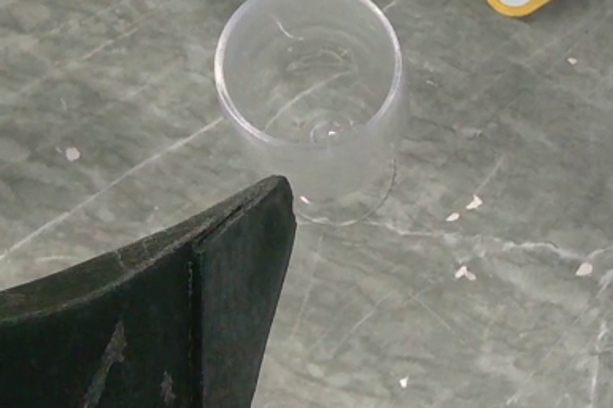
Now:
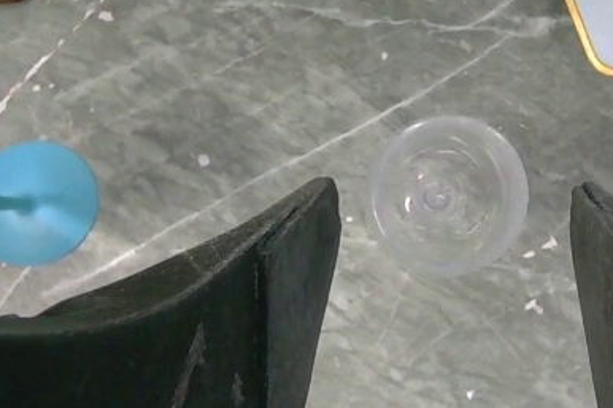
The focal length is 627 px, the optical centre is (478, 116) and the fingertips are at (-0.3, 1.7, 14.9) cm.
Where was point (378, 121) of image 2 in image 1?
[270, 92]
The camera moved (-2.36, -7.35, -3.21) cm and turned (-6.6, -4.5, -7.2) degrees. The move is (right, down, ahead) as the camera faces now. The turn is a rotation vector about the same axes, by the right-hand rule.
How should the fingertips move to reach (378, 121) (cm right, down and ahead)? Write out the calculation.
In image 1: (270, 92)
Lens distortion: small
With the camera's turn undone = (270, 92) rotated by (6.6, 4.5, 7.2) degrees = (330, -2)
Parallax in y = -2 - 121 = -123 px
Pixels from centre = -2 - 116 = -118 px
Depth = (focal length * move down - pixels from centre * move ahead) / parallax = (627 * (-7.35) - (-118) * (-3.21)) / (-123) = (-4608.45 - 378.78) / (-123) = -4987.23 / (-123) = 40.5 cm
Right of the camera = (x - centre x) * depth / focal length = (378 - 478) * 40.5 / 627 = -6.5 cm
Down from the camera = (y - centre y) * depth / focal length = (121 - 116) * 40.5 / 627 = 0.3 cm
From the fingertips = (right, down, depth) - fingertips = (-6.5, 0.3, 40.5) - (-0.3, 1.7, 14.9) = (-6.2, -1.4, 25.6) cm
Between the fingers? no
